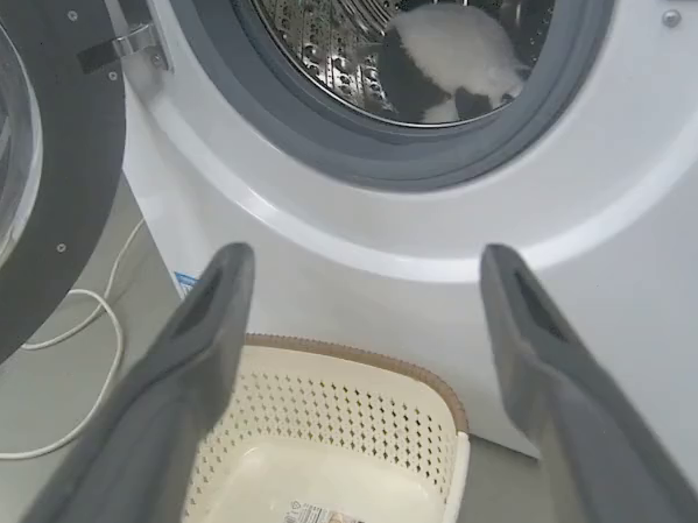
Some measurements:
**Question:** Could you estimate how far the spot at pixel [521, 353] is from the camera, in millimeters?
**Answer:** 88

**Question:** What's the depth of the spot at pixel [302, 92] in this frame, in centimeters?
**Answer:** 53.4

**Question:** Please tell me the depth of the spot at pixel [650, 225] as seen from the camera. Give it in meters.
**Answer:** 0.354

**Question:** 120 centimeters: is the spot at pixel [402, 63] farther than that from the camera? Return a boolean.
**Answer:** false

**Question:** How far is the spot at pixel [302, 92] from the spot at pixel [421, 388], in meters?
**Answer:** 0.298

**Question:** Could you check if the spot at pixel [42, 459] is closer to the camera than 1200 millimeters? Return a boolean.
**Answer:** true

